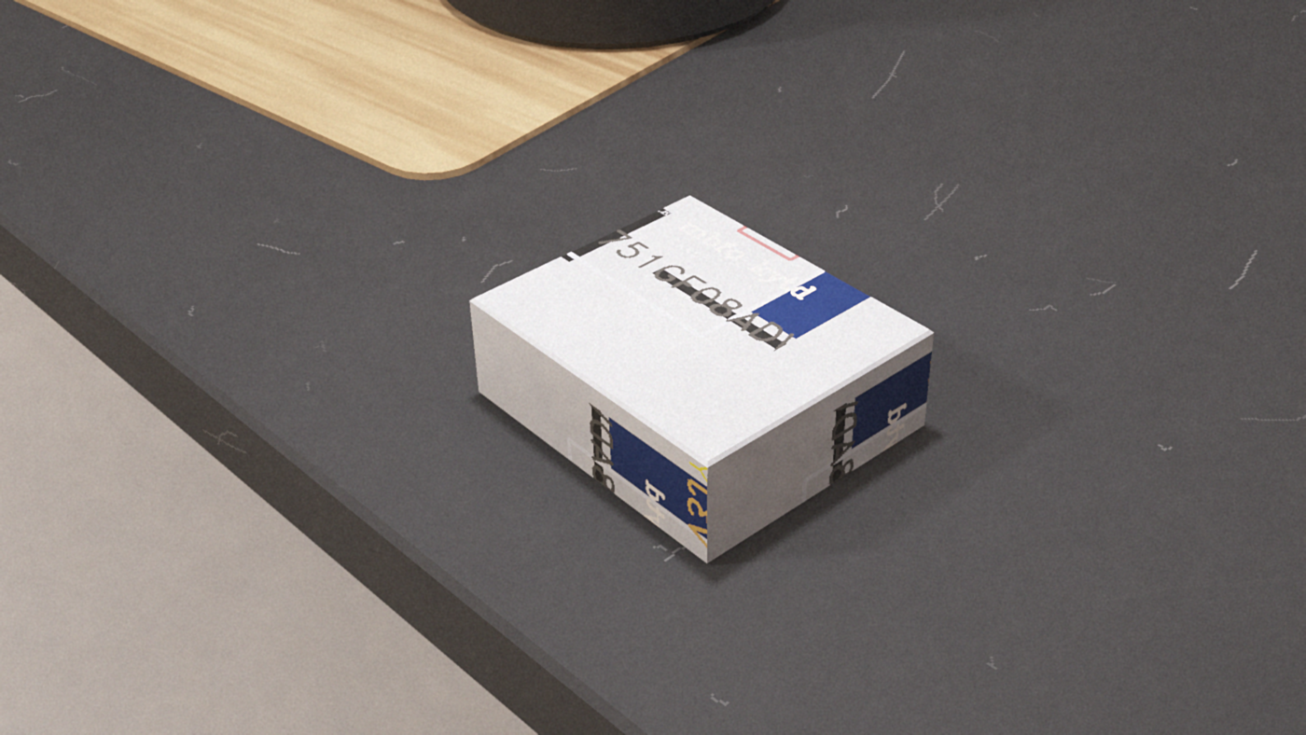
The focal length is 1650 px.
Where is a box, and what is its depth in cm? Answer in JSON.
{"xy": [701, 371], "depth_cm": 36.4}
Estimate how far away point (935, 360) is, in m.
0.414
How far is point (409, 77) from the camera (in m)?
0.538
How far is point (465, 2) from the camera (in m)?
0.564
